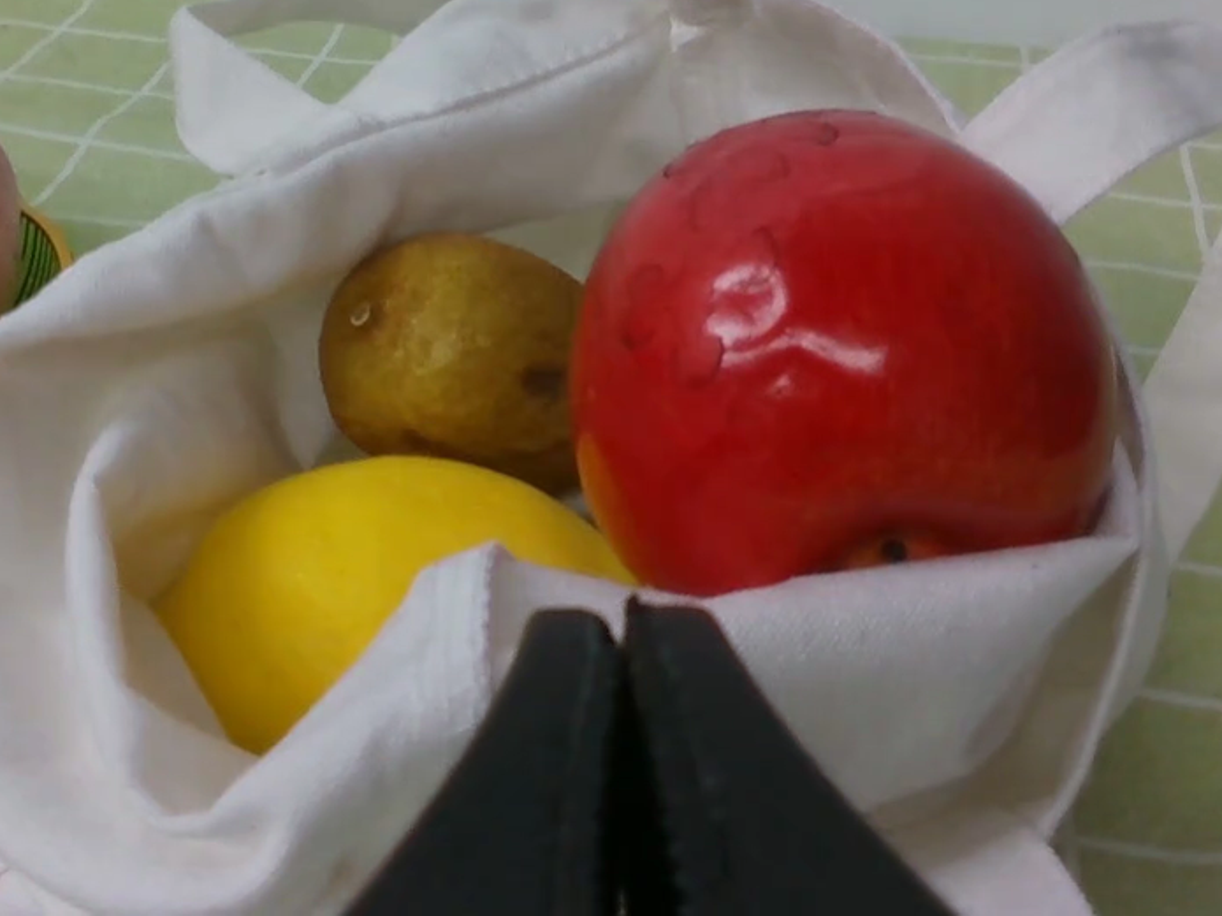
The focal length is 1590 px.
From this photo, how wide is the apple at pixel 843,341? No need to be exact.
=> From the image, the width of the apple at pixel 843,341 is estimated at 3 inches.
